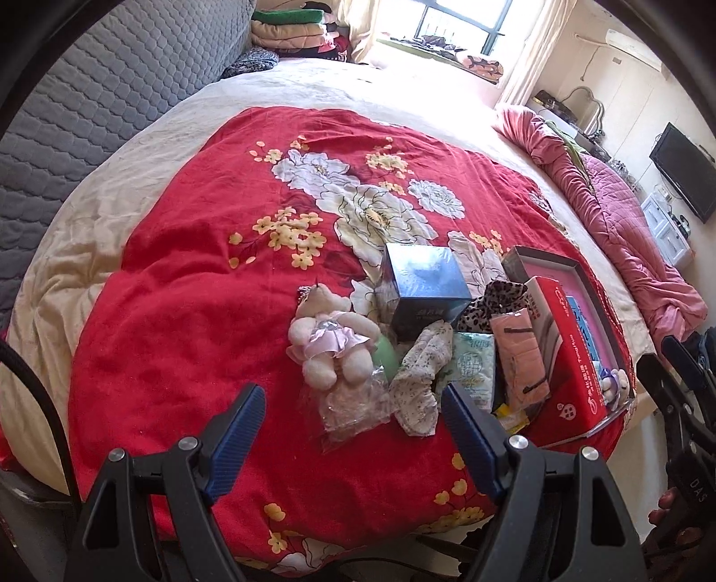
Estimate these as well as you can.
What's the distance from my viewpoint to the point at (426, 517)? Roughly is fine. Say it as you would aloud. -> one hundred ninety-five millimetres
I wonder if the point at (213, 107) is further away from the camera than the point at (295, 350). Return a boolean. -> true
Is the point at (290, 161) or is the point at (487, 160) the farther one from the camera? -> the point at (487, 160)
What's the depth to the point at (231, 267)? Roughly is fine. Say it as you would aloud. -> two hundred eighty-four millimetres
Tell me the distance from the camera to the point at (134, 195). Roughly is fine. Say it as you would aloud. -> two hundred ninety millimetres
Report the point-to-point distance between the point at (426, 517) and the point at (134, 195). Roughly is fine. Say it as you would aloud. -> five hundred fifty-five millimetres
